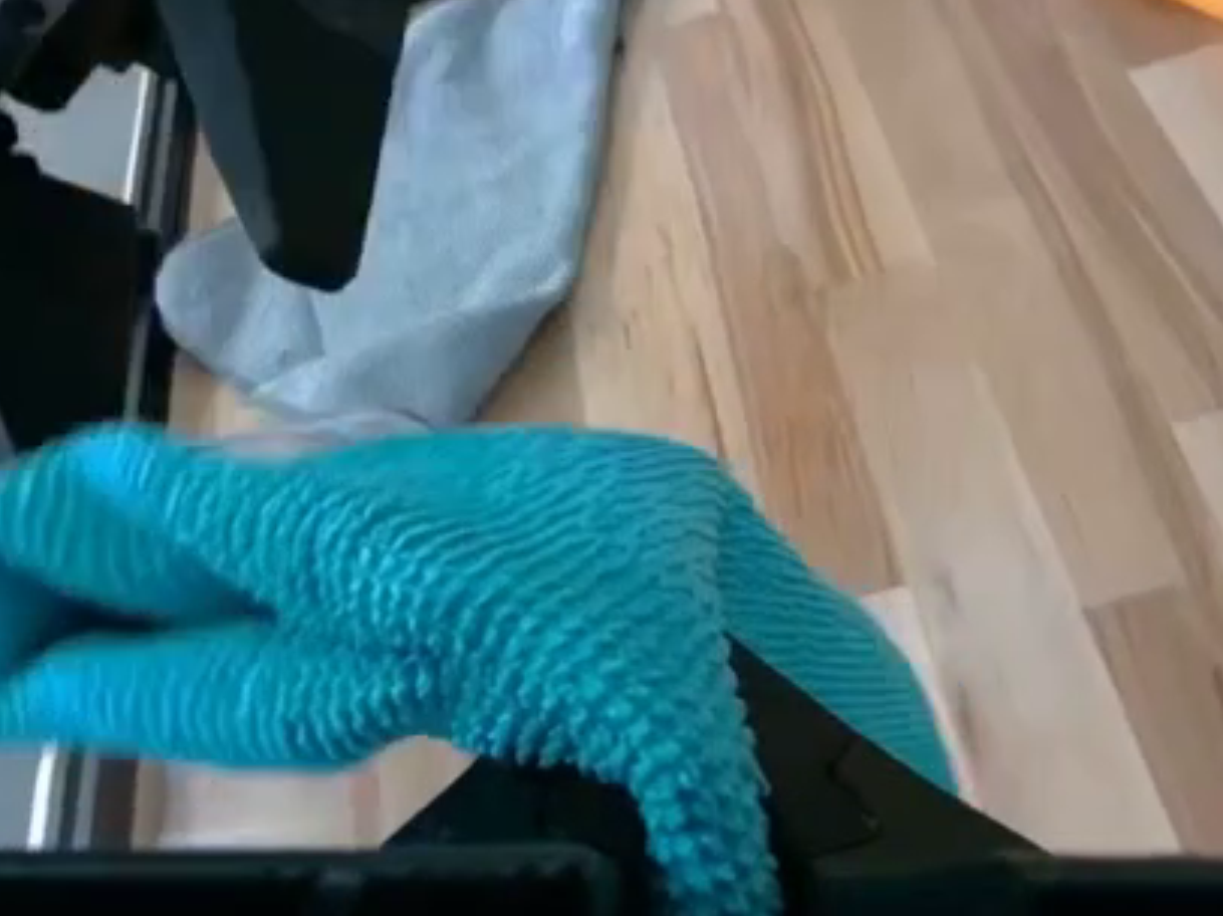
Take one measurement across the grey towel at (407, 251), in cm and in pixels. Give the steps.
Actual span ≈ 22.6 cm
Opposite edges: (255, 402), (617, 44)
Span in the image = √((617 − 255)² + (402 − 44)²) = 509 px
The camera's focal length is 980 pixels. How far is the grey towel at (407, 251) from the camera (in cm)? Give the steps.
Depth = focal length × actual span / span in the image = 980 × 22.6 / 509 = 43.5 cm
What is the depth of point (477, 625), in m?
0.079
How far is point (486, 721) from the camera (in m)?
0.077
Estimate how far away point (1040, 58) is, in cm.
37.2
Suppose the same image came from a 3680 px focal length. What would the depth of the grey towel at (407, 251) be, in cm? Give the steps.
Depth = focal length × actual span / span in the image = 3680 × 22.6 / 509 = 163.4 cm
